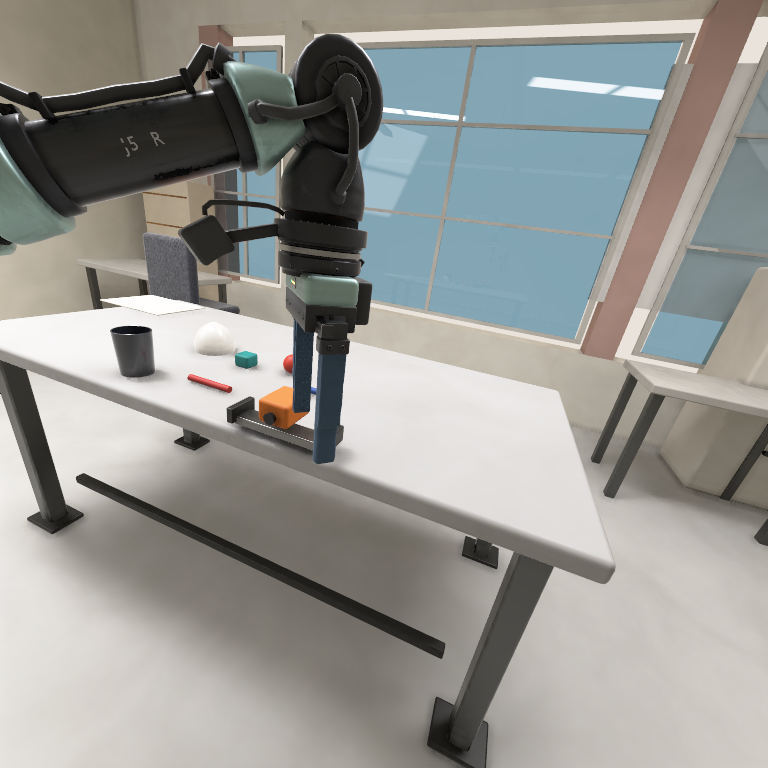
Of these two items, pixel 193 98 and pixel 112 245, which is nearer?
pixel 193 98

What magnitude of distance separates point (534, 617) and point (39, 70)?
181.98 inches

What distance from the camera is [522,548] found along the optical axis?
556 millimetres

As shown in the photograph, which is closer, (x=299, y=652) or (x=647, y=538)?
(x=299, y=652)

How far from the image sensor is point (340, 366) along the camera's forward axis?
248 mm

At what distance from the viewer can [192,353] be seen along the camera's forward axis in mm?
1066

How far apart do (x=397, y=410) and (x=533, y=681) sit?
0.966 m

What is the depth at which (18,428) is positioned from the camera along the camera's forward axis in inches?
45.09

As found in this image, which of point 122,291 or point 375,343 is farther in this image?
point 122,291

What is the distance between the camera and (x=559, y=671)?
1.080 meters

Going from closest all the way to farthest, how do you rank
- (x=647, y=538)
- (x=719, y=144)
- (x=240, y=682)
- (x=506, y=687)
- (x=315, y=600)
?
1. (x=240, y=682)
2. (x=506, y=687)
3. (x=315, y=600)
4. (x=647, y=538)
5. (x=719, y=144)

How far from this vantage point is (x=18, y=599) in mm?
1061

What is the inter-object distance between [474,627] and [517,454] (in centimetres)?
79.5

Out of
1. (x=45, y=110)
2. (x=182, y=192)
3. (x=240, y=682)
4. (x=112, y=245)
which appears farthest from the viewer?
(x=112, y=245)

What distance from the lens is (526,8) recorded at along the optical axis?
2.081m

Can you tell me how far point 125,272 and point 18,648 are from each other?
2544 mm

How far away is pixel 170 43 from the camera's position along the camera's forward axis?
2.921 m

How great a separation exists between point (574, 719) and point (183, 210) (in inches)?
157.38

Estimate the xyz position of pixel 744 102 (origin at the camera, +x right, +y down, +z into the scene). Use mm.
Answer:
(2027, -1582, 1892)

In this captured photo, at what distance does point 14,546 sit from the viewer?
1.217 metres

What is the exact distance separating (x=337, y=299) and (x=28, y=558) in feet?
5.512

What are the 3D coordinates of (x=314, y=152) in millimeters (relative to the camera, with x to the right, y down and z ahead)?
(-44, -145, 211)

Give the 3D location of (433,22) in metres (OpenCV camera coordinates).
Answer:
(0.343, -2.502, 2.330)
